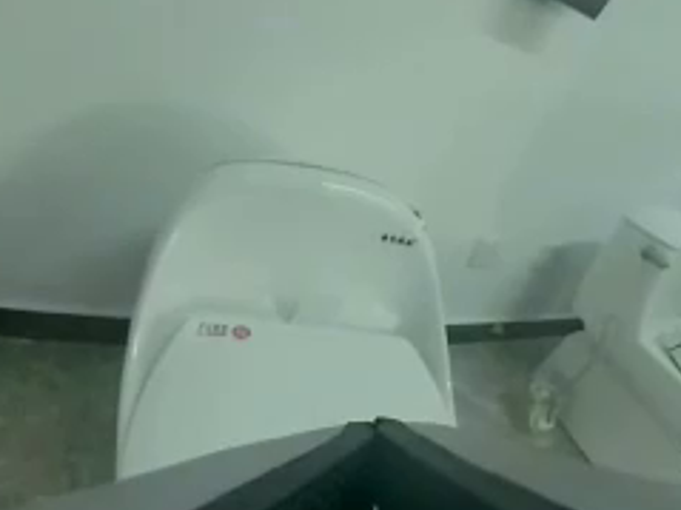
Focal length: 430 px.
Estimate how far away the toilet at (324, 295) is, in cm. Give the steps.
True span: about 39.9 cm
Endpoints: (133, 328), (437, 277)
Span in the image = sqrt((437 - 133)^2 + (328 - 277)^2) = 308 px
Depth = focal length * true span / span in the image = 430 * 39.9 / 308 = 55.7 cm
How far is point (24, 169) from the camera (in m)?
0.65
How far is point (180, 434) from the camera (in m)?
0.38
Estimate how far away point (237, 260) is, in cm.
53.8
